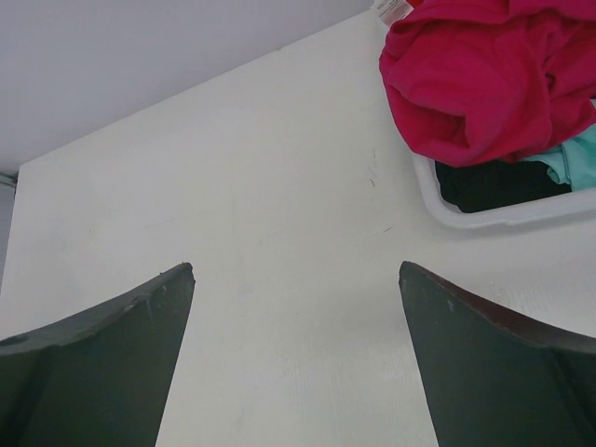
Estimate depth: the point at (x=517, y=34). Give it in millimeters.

About 287mm.

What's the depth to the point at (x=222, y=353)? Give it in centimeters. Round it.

The point at (x=222, y=353) sits about 51cm away.

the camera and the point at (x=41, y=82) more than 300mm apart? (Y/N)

Y

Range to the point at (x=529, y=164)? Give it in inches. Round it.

Depth: 14in.

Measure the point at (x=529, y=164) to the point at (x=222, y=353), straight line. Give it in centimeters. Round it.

Close to 44cm.

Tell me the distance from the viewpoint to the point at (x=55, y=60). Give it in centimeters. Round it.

The depth is 59cm.

